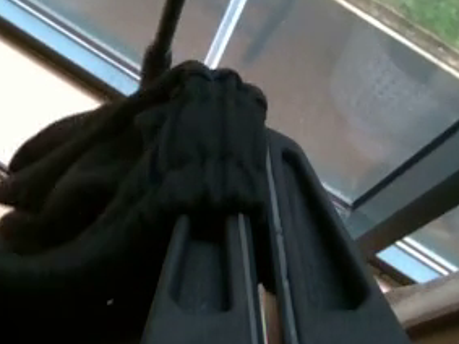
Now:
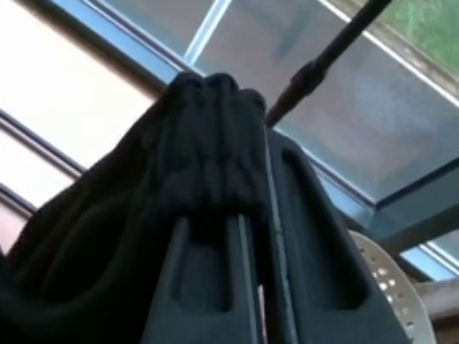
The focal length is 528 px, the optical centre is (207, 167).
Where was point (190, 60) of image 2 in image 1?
hidden
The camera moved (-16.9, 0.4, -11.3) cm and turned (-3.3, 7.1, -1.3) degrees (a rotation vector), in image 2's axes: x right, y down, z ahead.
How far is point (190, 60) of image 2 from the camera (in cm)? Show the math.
Match in image 1: hidden, so can't triangulate
Depth by eye ≈ 162.9 cm
